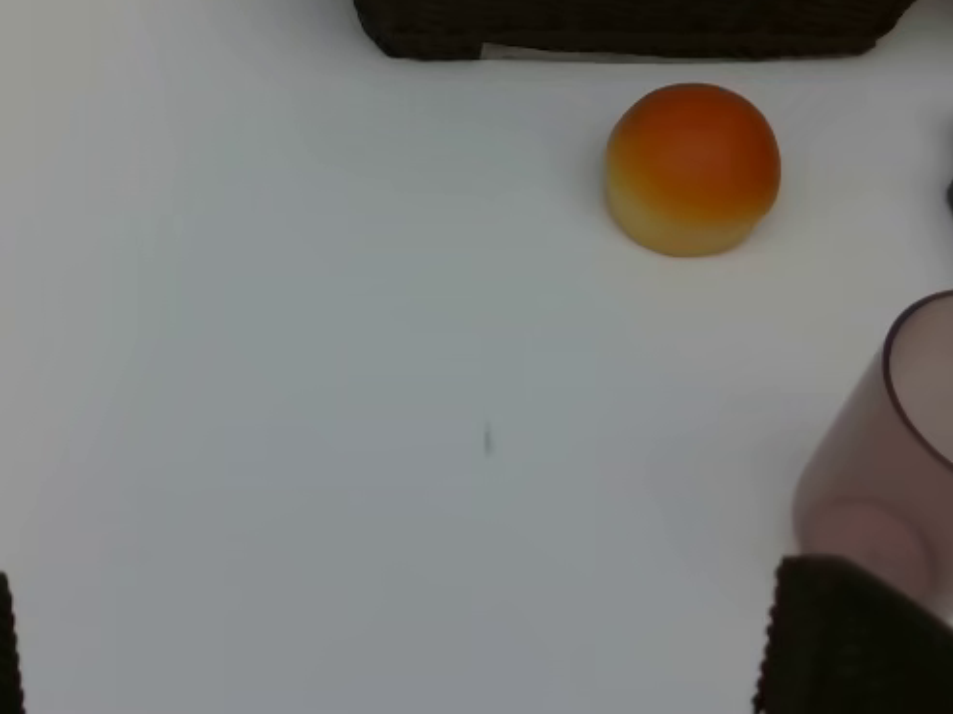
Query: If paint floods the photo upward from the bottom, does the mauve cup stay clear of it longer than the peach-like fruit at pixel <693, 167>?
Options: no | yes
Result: no
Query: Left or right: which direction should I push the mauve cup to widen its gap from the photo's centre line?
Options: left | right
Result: right
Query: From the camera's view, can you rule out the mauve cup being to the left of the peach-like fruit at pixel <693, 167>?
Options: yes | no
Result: yes
